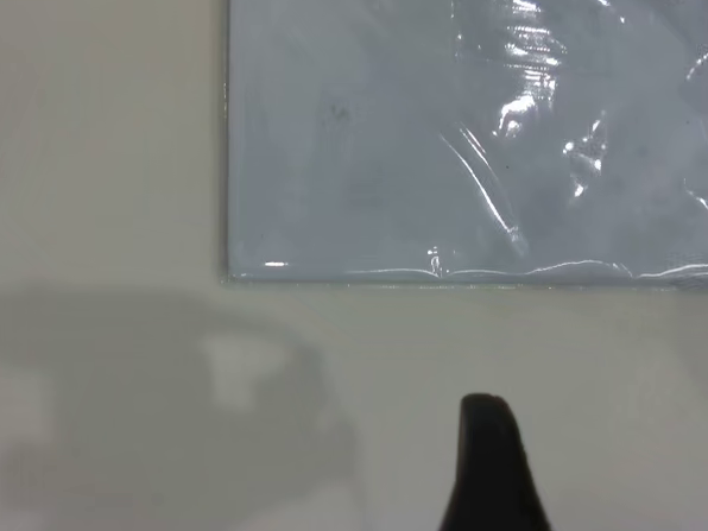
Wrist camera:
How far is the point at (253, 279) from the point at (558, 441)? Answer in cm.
18.1 cm

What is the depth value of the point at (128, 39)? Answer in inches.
13.5 in

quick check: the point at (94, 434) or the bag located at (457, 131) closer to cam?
the point at (94, 434)

